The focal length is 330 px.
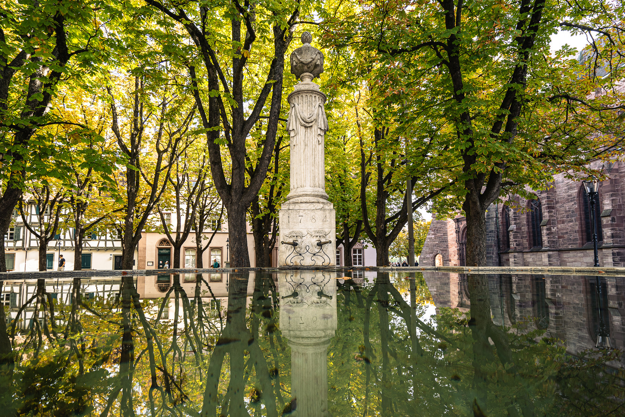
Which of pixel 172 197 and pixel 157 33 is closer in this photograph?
pixel 157 33

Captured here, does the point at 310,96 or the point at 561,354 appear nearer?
the point at 561,354

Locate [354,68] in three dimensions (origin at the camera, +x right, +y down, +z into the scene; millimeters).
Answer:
(1252, -4134, 9914)

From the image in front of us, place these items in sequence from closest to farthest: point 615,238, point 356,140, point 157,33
point 157,33, point 356,140, point 615,238

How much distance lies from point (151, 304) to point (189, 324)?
3.28 feet

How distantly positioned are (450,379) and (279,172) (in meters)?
15.3

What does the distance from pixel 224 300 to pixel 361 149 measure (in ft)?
45.5

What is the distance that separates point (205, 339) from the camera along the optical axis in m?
1.67

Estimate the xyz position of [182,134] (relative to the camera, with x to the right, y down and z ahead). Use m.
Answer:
(-5.45, -3.10, 14.05)

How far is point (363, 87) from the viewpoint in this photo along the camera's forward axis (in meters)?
16.1

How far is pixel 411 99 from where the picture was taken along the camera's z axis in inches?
409

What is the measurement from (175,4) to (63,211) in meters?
23.1

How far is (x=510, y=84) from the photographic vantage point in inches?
336

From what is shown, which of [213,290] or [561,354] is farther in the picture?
[213,290]

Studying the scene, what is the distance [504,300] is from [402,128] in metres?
8.20

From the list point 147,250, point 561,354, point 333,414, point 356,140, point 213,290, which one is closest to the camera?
point 333,414

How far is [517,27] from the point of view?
938 cm

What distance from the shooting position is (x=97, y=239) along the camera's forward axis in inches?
1332

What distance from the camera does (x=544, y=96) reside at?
9.42 metres

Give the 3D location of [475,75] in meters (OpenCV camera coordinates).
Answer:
(6.12, -5.00, 12.55)

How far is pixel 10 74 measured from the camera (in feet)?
25.3

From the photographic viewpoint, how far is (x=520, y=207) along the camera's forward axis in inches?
584

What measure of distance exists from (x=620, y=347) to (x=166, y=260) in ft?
120
